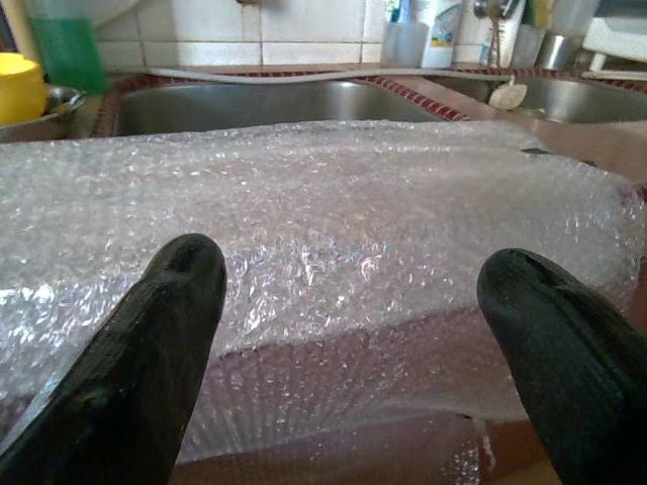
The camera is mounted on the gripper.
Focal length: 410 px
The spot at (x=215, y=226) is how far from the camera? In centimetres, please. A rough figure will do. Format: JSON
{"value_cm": 23}
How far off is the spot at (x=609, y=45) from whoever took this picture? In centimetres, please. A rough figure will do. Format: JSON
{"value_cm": 80}
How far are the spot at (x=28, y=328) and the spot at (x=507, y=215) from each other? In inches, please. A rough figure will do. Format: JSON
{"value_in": 11}
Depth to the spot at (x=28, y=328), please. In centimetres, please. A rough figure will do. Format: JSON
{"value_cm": 19}
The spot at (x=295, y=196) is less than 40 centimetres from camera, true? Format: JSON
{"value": true}
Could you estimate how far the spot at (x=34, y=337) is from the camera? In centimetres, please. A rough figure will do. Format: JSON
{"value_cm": 19}
